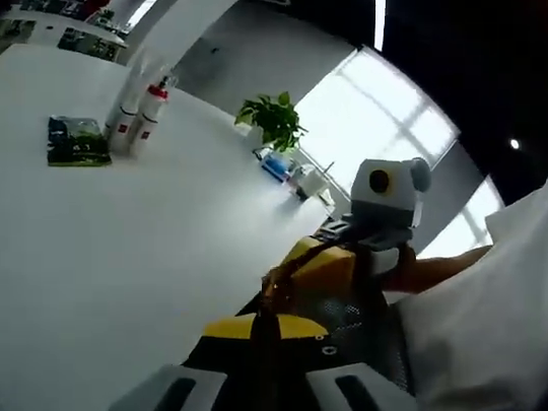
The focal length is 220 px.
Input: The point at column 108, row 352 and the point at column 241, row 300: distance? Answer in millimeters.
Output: 196
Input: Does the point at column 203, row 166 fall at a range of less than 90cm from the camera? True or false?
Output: true
